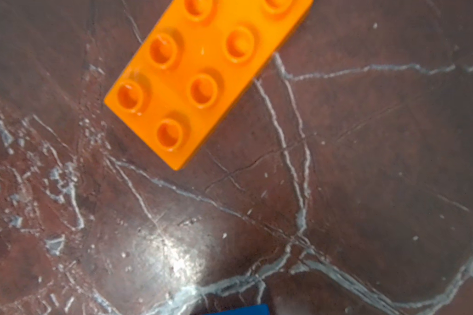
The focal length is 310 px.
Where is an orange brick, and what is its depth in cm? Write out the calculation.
Pixel: (242, 3)
Edge pixels: (164, 13), (250, 82)
Apparent size = √((250 - 164)² + (82 - 13)²) = 110 px
Actual size ≈ 3.3 cm
Distance = focal length · actual size / apparent size = 310 · 3.3 / 110 = 9.3 cm
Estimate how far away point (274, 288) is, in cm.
11.5
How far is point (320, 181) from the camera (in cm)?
10.7
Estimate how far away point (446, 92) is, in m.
0.10
